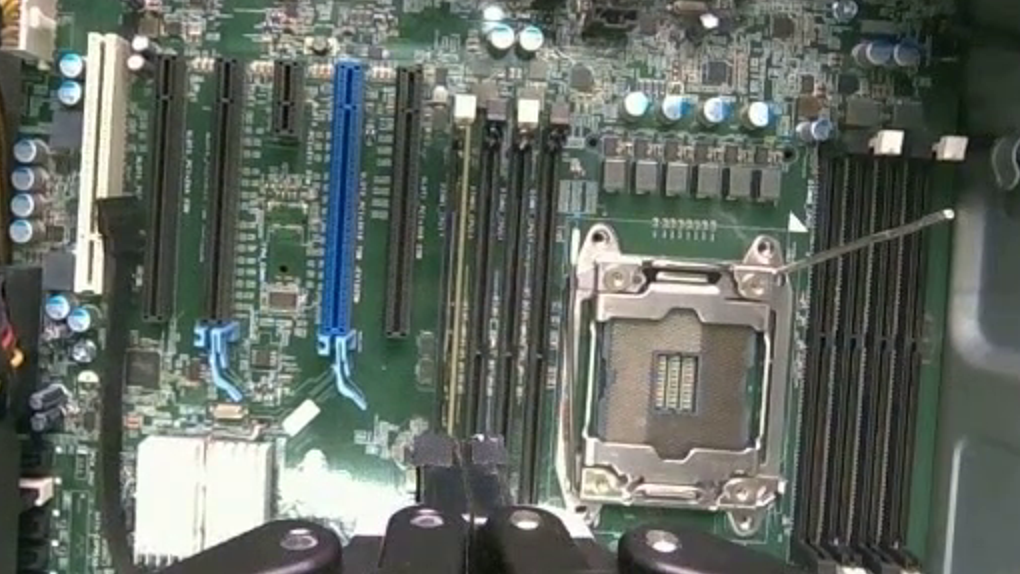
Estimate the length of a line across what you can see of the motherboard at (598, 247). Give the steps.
True size ≈ 31.0 cm
Edges: (44, 271), (945, 233)
Size in the image = sqrt((945 - 44)^2 + (271 - 233)^2) = 902 px
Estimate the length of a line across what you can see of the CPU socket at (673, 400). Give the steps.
True size ≈ 8.3 cm
Edges: (666, 507), (683, 261)
Size in the image = sqrt((683 - 666)^2 + (507 - 261)^2) = 247 px
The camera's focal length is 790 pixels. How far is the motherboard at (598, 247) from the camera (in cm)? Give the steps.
Depth = focal length * true size / size in the image = 790 * 31.0 / 902 = 27.2 cm
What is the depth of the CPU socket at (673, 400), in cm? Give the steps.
Depth = focal length * true size / size in the image = 790 * 8.3 / 247 = 26.5 cm
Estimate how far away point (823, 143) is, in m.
0.265
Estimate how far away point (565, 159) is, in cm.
26.9
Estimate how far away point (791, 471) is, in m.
0.269
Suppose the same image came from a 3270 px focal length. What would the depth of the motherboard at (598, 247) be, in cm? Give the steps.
Depth = focal length * true size / size in the image = 3270 * 31.0 / 902 = 112.4 cm
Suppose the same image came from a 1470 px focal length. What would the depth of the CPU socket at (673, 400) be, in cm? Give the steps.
Depth = focal length * true size / size in the image = 1470 * 8.3 / 247 = 49.4 cm
